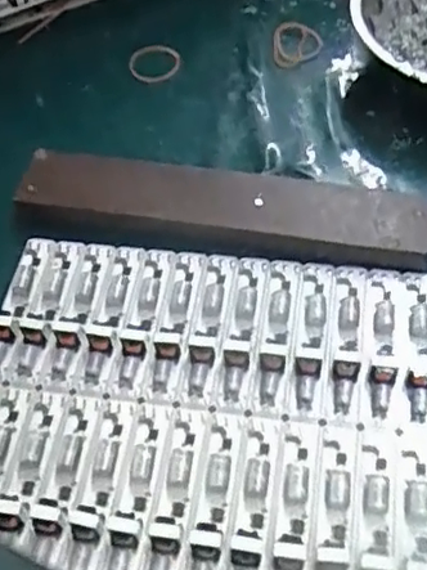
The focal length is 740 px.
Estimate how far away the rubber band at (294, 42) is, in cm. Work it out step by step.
Endpoints: (272, 45), (323, 45)
Real size ≈ 3.0 cm
Apparent size = 323 - 272 = 51 px
Depth = focal length * real size / apparent size = 740 * 3.0 / 51 = 43.5 cm
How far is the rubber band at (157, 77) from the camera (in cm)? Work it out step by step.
Endpoints: (128, 63), (181, 63)
Real size ≈ 3.1 cm
Apparent size = 181 - 128 = 53 px
Depth = focal length * real size / apparent size = 740 * 3.1 / 53 = 43.3 cm
